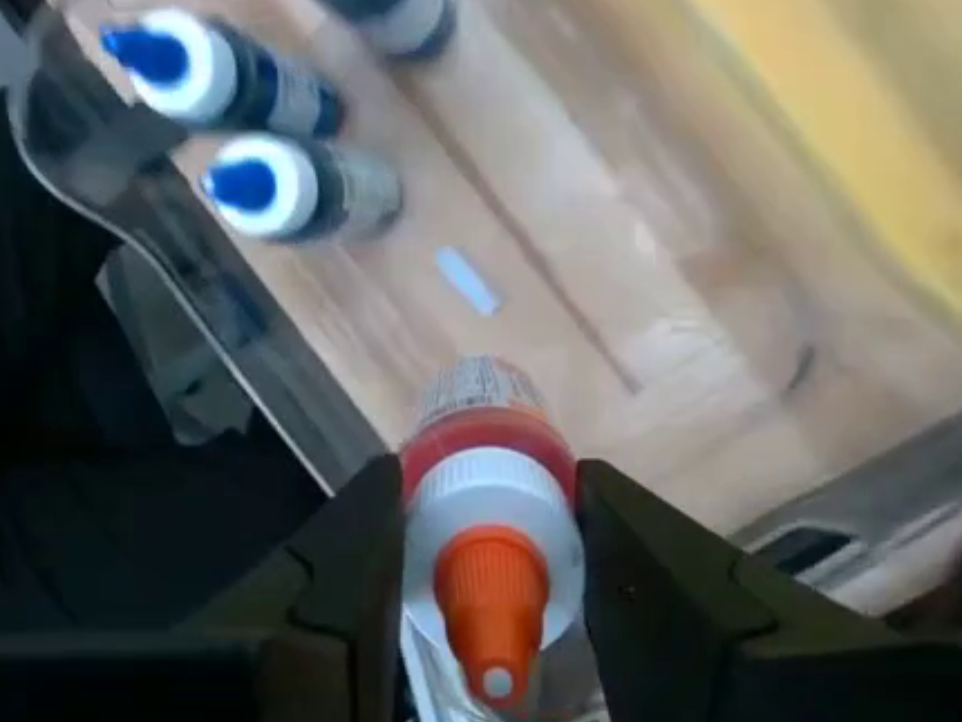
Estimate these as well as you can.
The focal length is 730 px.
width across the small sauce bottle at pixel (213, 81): 31 mm.
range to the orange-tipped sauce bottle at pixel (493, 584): 82 mm.
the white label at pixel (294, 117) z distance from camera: 251 mm.
